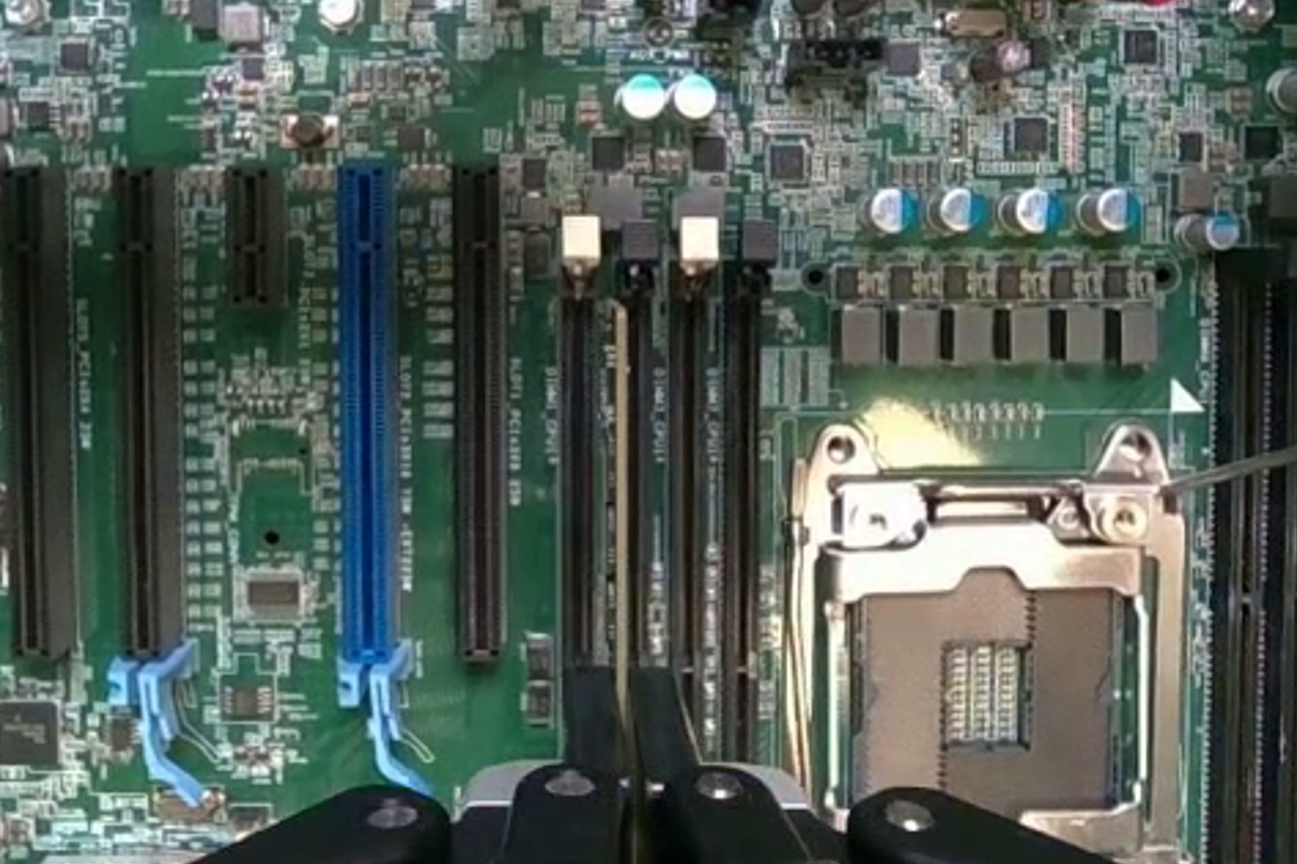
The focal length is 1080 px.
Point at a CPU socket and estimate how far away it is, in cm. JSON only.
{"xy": [999, 656], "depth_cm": 20.5}
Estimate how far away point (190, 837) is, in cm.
20.6
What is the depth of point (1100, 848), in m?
0.20
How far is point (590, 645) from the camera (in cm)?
20.5
